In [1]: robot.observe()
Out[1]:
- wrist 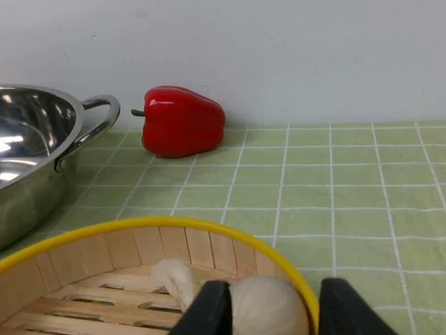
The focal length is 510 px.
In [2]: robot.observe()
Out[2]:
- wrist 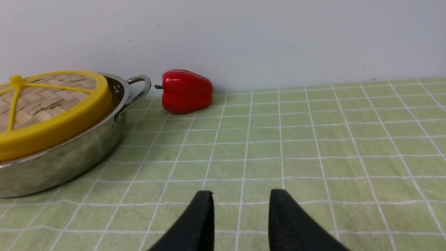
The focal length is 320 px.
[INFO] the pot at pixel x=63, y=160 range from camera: 386 mm
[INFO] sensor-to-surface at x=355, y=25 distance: 513 mm
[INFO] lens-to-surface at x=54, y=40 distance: 575 mm
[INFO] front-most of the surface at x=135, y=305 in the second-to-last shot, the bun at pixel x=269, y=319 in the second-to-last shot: The bun at pixel x=269, y=319 in the second-to-last shot
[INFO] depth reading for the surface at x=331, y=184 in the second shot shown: 359 mm
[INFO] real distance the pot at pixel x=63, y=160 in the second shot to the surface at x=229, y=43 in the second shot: 321 mm
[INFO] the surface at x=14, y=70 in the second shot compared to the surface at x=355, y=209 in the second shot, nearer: The surface at x=355, y=209 in the second shot
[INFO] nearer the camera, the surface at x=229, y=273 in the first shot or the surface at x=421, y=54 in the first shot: The surface at x=229, y=273 in the first shot
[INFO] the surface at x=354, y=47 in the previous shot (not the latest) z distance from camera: 536 mm
